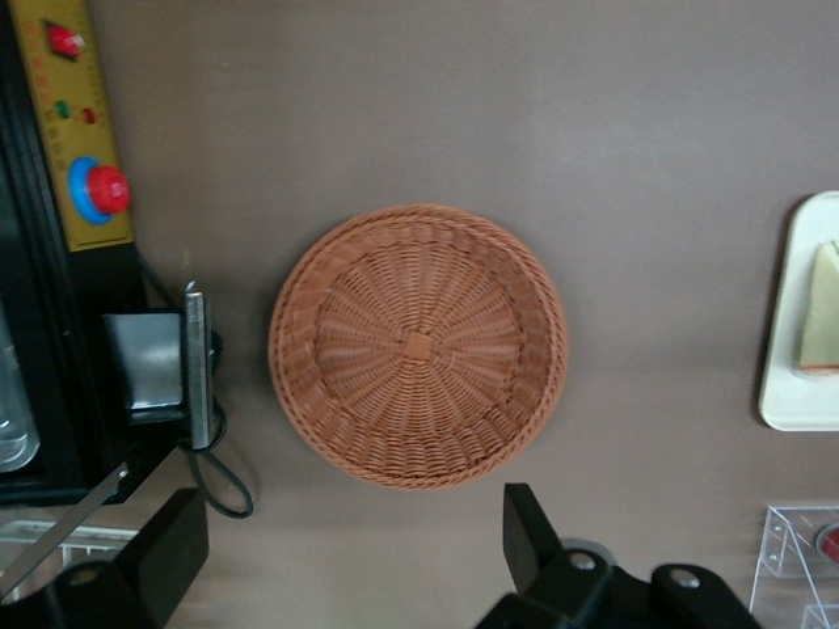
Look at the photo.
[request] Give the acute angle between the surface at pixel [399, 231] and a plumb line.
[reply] ~38°
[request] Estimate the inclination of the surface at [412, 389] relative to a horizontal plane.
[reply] ~4°
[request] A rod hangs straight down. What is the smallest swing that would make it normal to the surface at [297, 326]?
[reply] ~57°
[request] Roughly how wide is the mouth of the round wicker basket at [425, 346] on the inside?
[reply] ~274 millimeters
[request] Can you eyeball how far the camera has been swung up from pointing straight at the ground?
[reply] ~14°
